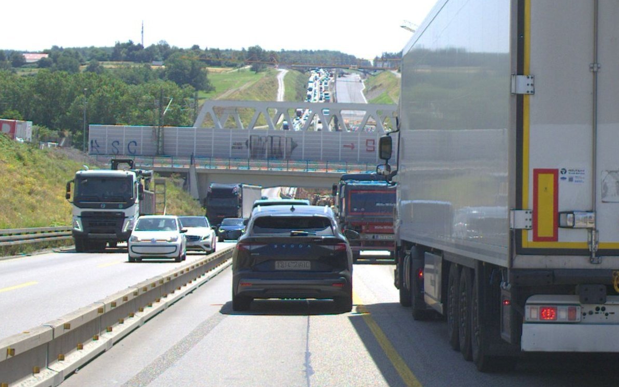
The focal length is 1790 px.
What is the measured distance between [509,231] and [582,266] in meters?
1.66

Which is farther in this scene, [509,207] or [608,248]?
[509,207]

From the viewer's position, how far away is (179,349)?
19.1 m

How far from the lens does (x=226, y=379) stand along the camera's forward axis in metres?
15.8

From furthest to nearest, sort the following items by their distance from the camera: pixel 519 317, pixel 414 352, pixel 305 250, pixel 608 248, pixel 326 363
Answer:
pixel 305 250 → pixel 414 352 → pixel 326 363 → pixel 519 317 → pixel 608 248

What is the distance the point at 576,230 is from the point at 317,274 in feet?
41.1

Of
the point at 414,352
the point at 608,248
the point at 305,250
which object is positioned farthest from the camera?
the point at 305,250

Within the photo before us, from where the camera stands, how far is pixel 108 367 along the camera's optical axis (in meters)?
16.8

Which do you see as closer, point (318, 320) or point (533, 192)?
point (533, 192)

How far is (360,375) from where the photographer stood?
1642 cm

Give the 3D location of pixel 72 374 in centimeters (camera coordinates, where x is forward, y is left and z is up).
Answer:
(1504, 199, -151)

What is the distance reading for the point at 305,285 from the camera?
25761mm

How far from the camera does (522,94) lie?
45.9 feet

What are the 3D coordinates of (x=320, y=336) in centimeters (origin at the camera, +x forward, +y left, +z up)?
(2112, -13, -168)

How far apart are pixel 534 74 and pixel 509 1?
6.47 feet

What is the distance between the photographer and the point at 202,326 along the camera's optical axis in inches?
901

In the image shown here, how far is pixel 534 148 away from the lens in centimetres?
1346

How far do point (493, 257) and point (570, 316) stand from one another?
9.23 feet

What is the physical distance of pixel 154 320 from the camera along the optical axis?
22658 mm

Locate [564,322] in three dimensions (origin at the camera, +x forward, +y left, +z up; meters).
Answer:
(13.54, -1.94, -0.97)

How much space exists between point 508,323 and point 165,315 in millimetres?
9156

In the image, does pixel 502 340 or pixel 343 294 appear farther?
pixel 343 294

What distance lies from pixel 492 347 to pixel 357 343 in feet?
11.9
